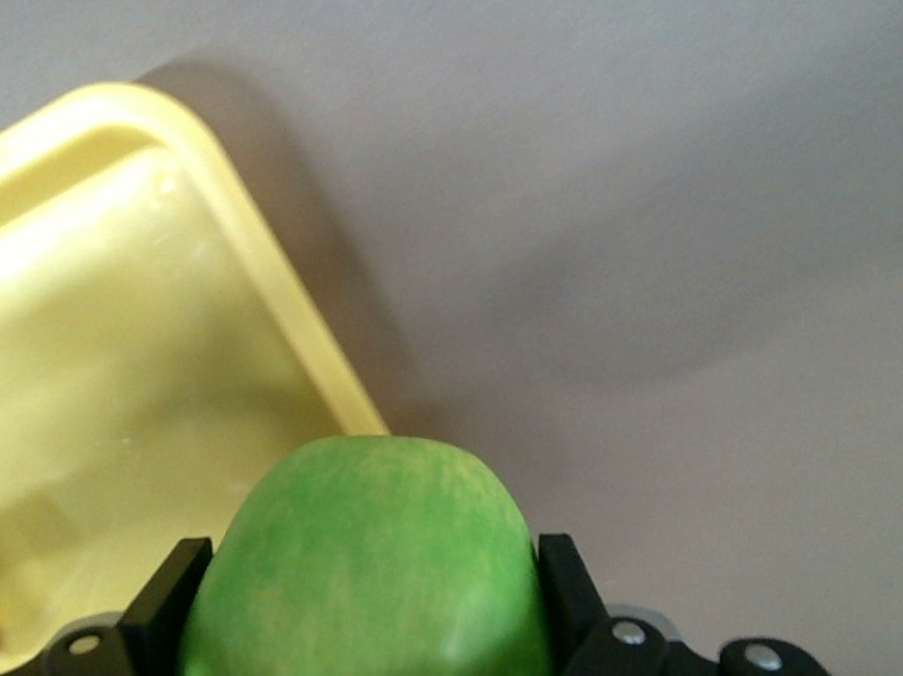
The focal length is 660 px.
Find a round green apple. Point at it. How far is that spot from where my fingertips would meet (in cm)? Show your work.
Where the fingertips would meet: pixel (375, 556), depth ≈ 16.4 cm
Round green apple: pixel (371, 587), depth ≈ 11.4 cm
Forward = object depth - fingertip depth = 11.4 - 16.4 = -5.0 cm
Right of the fingertips ≈ 0.3 cm
Down from the fingertips ≈ -1.3 cm
Distance = √(forward² + right² + down²) = √((-5.0)² + 0.3² + (-1.3)²) = 5.2 cm
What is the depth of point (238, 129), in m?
0.24
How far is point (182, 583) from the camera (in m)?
0.13
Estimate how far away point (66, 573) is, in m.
0.33
